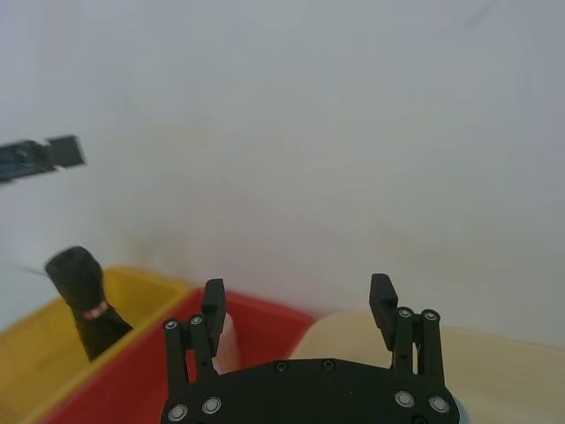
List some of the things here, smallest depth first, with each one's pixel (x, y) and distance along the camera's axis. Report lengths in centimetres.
1. red plastic bin: [131, 389]; 37.7 cm
2. black bottle: [76, 275]; 38.0 cm
3. yellow plastic bin: [43, 359]; 46.1 cm

